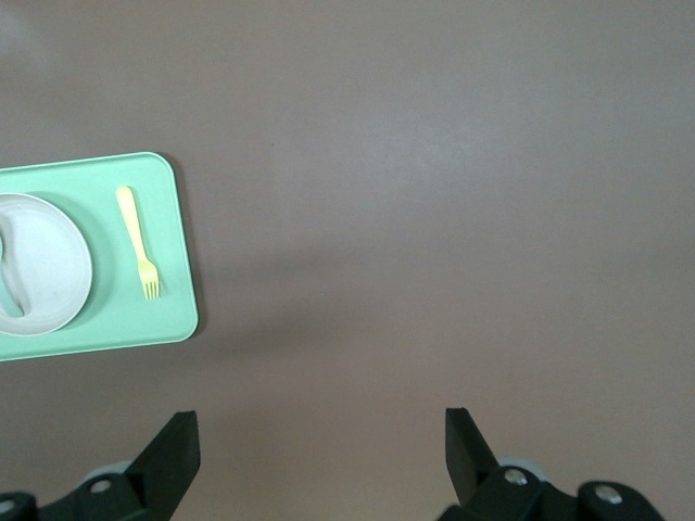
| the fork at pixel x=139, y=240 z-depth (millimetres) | 579 |
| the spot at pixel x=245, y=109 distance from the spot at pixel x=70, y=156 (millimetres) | 251 |
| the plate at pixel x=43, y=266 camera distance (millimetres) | 584 |
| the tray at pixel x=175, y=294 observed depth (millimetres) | 593 |
